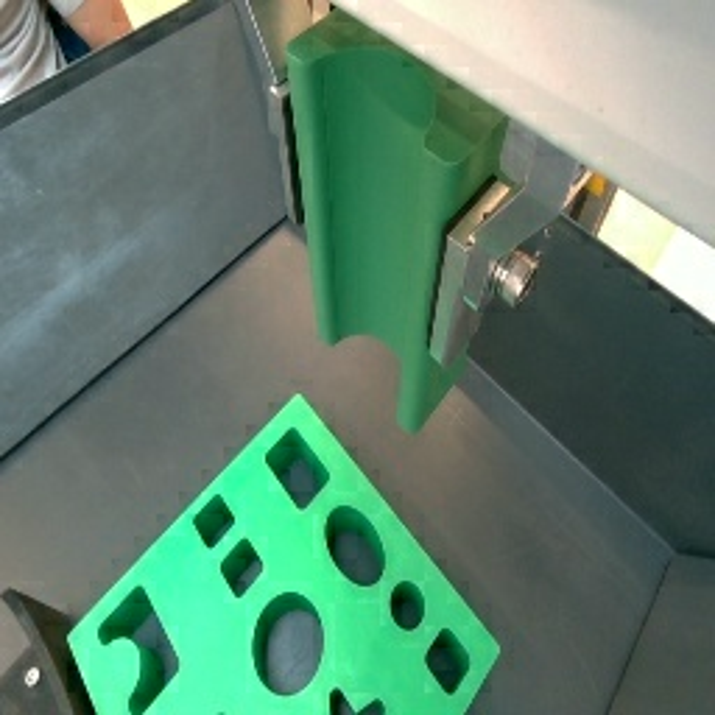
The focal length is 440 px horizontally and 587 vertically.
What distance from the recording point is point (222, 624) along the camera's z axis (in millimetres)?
321

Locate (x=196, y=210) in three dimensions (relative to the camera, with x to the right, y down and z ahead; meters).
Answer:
(-0.180, -0.130, 0.513)

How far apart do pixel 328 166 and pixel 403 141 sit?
0.096ft

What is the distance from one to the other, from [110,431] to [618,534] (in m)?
0.49

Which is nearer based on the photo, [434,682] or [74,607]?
[434,682]

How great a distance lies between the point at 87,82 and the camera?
0.43 metres

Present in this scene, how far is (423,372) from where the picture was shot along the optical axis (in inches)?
5.96

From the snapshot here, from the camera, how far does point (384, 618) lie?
1.055 feet

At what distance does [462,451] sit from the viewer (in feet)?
1.41

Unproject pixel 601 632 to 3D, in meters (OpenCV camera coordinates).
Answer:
(0.209, 0.171, 0.357)

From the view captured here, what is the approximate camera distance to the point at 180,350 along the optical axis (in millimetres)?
484

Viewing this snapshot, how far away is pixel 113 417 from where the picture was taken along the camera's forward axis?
449mm

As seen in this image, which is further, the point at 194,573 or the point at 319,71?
the point at 194,573

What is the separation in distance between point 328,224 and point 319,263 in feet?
0.04

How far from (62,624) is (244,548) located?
0.514ft

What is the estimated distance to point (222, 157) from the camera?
522mm

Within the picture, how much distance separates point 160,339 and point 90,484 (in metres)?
0.14

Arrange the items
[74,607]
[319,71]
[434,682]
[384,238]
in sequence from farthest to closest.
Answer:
1. [74,607]
2. [434,682]
3. [384,238]
4. [319,71]

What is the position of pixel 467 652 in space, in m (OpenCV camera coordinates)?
(0.084, 0.158, 0.308)

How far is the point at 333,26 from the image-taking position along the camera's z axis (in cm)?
12.0

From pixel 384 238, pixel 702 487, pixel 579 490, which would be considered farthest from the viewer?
pixel 579 490

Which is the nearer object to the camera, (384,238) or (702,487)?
(384,238)

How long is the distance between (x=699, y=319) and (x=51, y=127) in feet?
1.84
